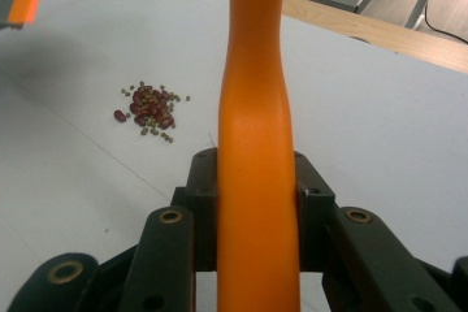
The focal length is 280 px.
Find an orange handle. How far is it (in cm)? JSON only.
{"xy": [258, 250], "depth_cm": 7.4}
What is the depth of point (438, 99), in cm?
28.0
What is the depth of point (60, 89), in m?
0.313
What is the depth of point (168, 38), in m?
0.365
